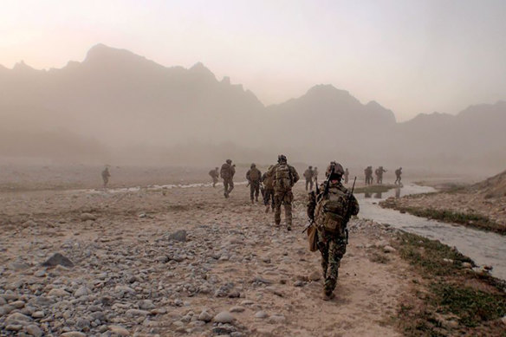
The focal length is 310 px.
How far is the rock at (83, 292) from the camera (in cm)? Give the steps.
Opposite edges: (74, 294), (90, 290)
Physical size ≈ 28.3 cm
Size in the image = √((90 - 74)² + (294 - 290)²) = 16 px
Depth = focal length × physical size / size in the image = 310 × 28.3 / 16 = 548.3 cm
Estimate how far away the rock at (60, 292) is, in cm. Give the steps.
Opposite edges: (47, 294), (69, 294)
Physical size ≈ 36.4 cm
Size in the image = 69 - 47 = 22 px
Depth = focal length × physical size / size in the image = 310 × 36.4 / 22 = 512.9 cm
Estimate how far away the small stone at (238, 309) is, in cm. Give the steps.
Opposite edges: (229, 309), (245, 309)
Physical size ≈ 26.3 cm
Size in the image = 245 - 229 = 16 px
Depth = focal length × physical size / size in the image = 310 × 26.3 / 16 = 509.6 cm
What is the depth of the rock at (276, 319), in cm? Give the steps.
Opposite edges: (268, 318), (286, 319)
Physical size ≈ 27.8 cm
Size in the image = √((286 - 268)² + (319 - 318)²) = 18 px
Depth = focal length × physical size / size in the image = 310 × 27.8 / 18 = 478.8 cm
